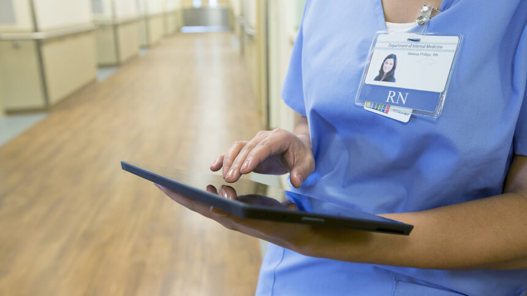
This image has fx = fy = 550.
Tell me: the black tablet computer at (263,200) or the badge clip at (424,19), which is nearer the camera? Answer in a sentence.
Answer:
Of the black tablet computer at (263,200) and the badge clip at (424,19), the one in front from the camera's view is the black tablet computer.
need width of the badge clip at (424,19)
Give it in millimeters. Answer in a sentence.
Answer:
The span of the badge clip at (424,19) from edge to edge is 12 mm.
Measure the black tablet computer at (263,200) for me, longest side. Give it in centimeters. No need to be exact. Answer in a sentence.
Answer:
The object referred to as the black tablet computer at (263,200) is roughly 24 cm long.
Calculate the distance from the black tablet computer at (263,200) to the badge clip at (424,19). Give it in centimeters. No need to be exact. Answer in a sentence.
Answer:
Measured in 3D, the distance from the black tablet computer at (263,200) to the badge clip at (424,19) is 24 cm.
